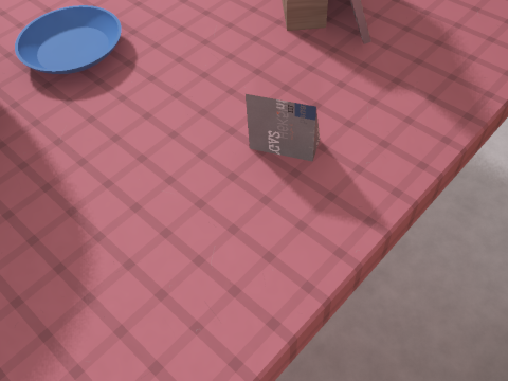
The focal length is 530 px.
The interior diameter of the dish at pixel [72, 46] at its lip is 8 cm.
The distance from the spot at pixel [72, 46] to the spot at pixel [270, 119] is 20 cm.
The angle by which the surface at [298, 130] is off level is 90°.
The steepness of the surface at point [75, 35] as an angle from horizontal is 0°.
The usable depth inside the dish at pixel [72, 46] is 1 cm.
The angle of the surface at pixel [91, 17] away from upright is 44°.
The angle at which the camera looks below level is 53°.
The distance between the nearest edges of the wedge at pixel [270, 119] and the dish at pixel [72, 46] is 13 cm.
